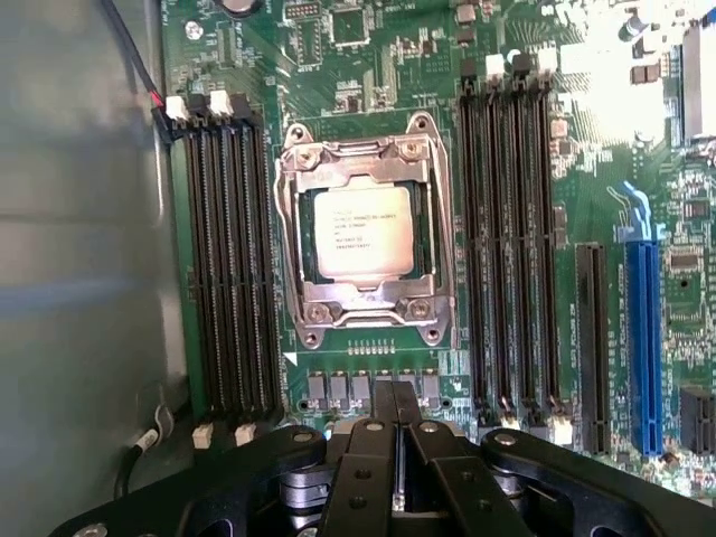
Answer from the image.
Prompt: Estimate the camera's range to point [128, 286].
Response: The depth is 7.1 in.

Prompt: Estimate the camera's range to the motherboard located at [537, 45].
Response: The depth is 7.3 in.

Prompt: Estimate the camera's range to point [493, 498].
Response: The depth is 3.0 in.

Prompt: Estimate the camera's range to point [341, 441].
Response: The depth is 4.4 in.

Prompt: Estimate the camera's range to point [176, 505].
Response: The depth is 3.1 in.

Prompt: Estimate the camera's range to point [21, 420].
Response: The depth is 5.1 in.

